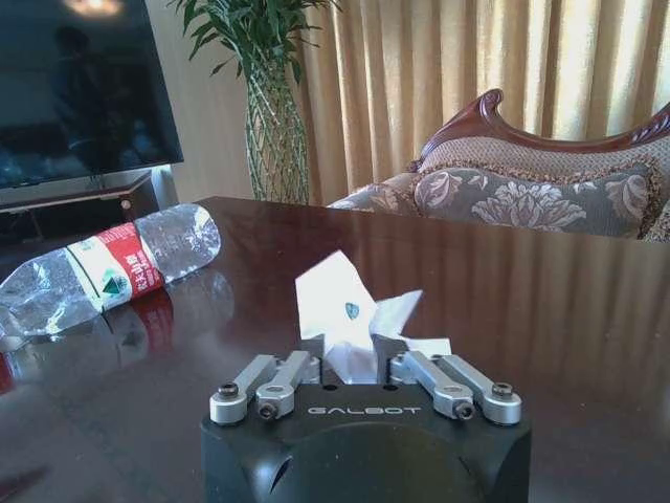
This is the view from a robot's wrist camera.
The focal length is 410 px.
(1) Is the camera closer to the spot at pixel (342, 59) than to the spot at pixel (606, 92)?
Solution: nope
(2) Of the spot at pixel (513, 134) and the spot at pixel (512, 21), which is a longer way from the camera?
Solution: The spot at pixel (512, 21) is more distant.
(3) The spot at pixel (543, 189) or the spot at pixel (414, 48): which one is nearer the camera?
Solution: It's the spot at pixel (543, 189).
(4) Would you say the spot at pixel (341, 20) lies more than 18 ft from where the camera is?
Solution: nope
